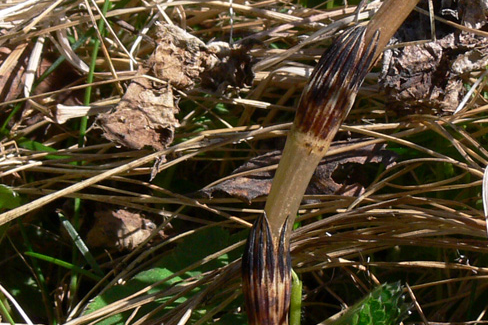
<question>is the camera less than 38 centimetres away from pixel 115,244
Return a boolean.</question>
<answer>True</answer>
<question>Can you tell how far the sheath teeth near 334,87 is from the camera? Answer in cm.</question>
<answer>20.0</answer>
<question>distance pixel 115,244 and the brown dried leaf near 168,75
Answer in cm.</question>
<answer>3.9</answer>
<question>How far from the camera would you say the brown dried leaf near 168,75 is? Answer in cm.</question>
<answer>25.7</answer>
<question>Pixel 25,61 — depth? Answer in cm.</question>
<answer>26.9</answer>
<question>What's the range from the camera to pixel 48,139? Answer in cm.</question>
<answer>26.7</answer>
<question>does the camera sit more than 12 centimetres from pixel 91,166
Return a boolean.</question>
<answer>True</answer>
